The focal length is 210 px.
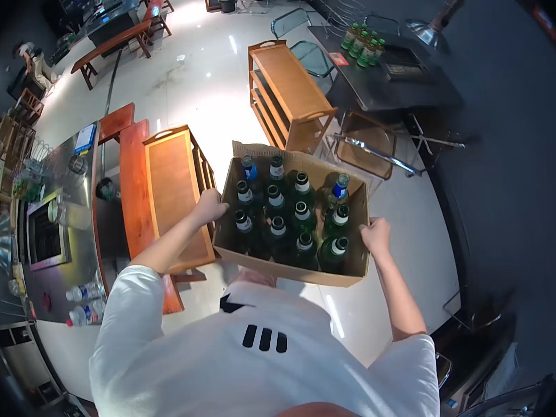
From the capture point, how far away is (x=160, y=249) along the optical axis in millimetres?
349

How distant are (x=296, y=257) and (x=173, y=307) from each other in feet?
2.473

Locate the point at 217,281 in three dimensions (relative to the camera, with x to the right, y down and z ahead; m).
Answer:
(-0.425, 0.507, 1.389)

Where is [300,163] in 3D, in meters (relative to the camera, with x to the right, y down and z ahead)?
(0.056, -0.113, 0.529)

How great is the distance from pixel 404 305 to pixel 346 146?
1.542 metres

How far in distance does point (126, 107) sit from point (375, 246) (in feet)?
5.626

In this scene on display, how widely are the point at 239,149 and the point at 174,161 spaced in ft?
1.888

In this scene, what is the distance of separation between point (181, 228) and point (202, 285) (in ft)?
3.848

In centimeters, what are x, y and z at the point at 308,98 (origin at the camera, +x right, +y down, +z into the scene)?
(15.5, -56.2, 98.2)

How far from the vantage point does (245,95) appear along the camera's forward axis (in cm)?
164.8

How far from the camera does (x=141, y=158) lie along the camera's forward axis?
106.6 centimetres

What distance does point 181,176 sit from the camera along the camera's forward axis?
3.111 ft

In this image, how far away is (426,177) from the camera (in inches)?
65.45

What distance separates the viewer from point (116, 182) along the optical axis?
4.020 ft

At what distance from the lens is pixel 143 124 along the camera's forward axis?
3.628 ft

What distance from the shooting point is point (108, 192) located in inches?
47.40

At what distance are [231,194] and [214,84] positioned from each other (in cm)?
163.0

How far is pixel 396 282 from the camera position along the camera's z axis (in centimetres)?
35.9
